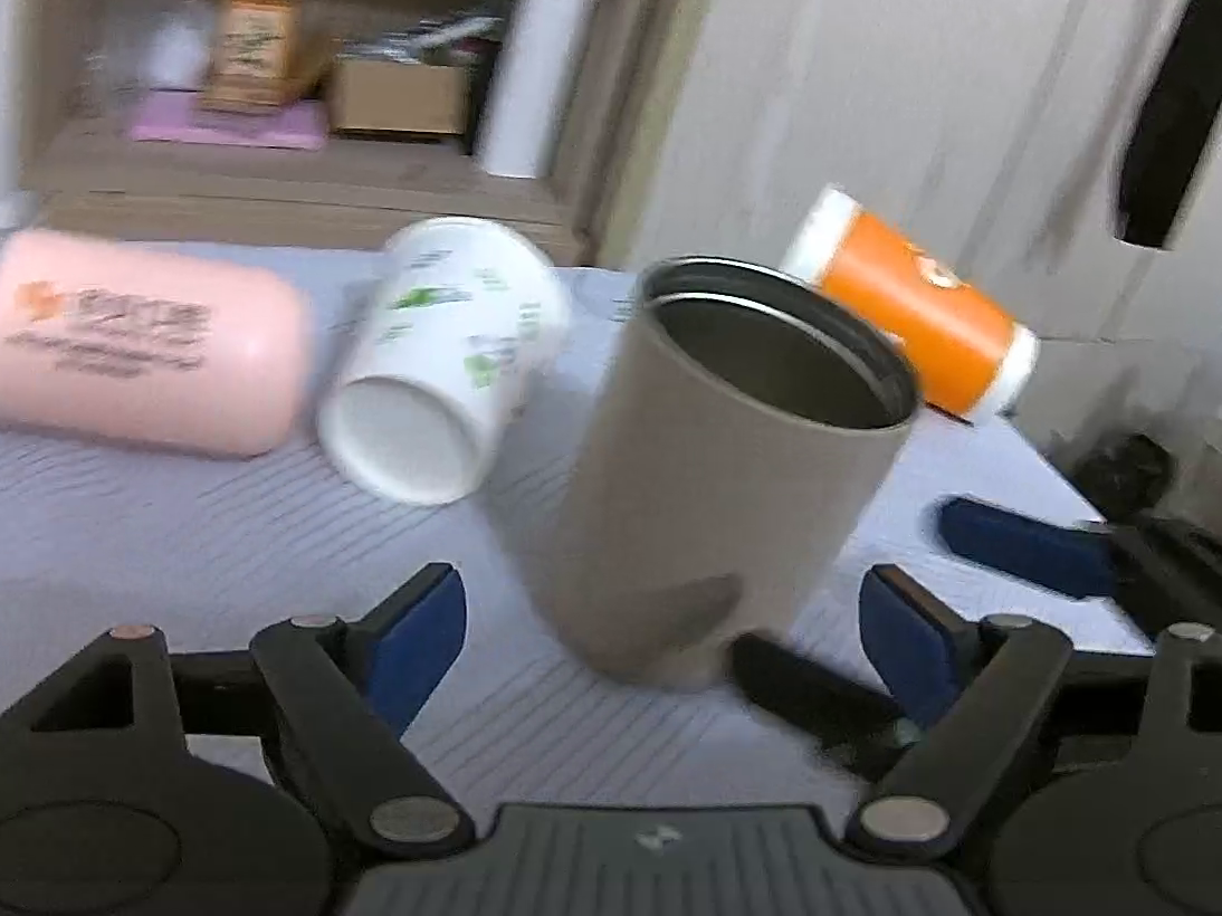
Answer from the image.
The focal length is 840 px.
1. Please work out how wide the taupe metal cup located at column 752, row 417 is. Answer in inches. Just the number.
2.7
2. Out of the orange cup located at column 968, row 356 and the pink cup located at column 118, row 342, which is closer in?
pink cup
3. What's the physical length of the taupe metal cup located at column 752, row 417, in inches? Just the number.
4.7
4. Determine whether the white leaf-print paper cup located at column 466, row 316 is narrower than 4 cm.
No.
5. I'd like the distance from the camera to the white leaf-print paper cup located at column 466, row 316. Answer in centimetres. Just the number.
25.3
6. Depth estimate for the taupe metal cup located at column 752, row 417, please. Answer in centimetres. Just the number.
17.2
